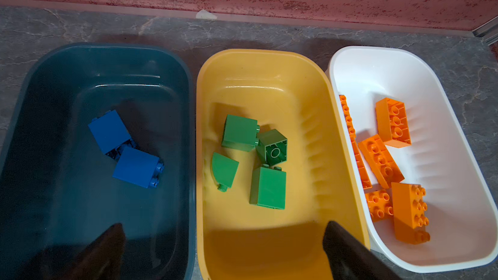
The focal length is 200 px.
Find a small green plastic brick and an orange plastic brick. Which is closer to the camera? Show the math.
Small green plastic brick: at (269, 179), depth ~ 23.0 cm
Orange plastic brick: at (391, 112), depth ~ 30.0 cm
Compare the depths: 23.0 < 30.0
Answer: small green plastic brick
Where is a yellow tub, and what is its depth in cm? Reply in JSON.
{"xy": [261, 254], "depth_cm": 23.2}
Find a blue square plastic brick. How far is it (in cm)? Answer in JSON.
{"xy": [139, 169], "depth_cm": 21.4}
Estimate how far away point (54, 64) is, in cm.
21.7
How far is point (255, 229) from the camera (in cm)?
24.0
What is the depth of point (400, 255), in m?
0.216
